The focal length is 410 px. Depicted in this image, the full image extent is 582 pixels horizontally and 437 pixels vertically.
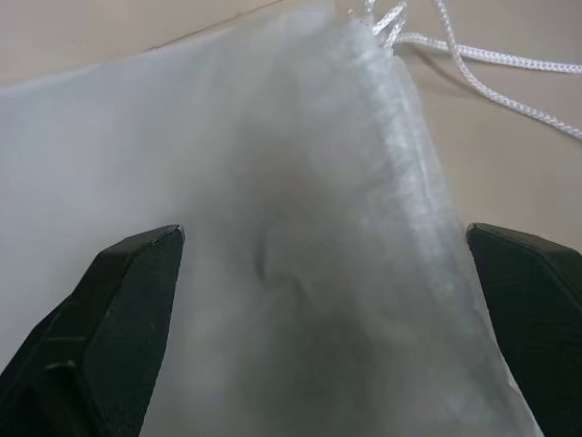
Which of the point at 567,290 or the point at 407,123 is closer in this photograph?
the point at 567,290

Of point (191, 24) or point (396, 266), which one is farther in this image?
point (191, 24)

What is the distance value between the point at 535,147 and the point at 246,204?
0.314ft

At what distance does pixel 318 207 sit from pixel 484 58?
0.311 ft

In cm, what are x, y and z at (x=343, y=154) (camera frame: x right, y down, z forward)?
(1.4, -1.7, 11.2)

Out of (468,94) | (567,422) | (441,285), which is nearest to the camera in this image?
(567,422)

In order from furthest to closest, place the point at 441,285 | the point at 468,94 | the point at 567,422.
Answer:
the point at 468,94
the point at 441,285
the point at 567,422

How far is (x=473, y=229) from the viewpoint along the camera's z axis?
0.294ft

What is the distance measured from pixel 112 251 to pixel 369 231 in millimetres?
58

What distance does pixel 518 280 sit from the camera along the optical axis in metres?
0.079

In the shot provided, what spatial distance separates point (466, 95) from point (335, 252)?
82 millimetres

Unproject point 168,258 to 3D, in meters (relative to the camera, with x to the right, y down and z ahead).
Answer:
(-0.026, 0.008, 0.089)

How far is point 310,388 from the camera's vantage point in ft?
0.297

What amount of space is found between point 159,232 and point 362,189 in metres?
0.050

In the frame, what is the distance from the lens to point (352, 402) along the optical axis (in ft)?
0.289

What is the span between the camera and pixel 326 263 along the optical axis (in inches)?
3.99

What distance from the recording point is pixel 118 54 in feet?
0.521

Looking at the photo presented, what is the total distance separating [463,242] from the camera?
0.099 metres

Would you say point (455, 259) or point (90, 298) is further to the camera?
point (455, 259)

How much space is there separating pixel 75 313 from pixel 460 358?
0.247 feet

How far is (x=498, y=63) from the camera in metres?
0.150

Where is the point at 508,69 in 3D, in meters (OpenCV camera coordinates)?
(0.079, -0.054, 0.149)

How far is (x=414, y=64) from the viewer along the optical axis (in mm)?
147
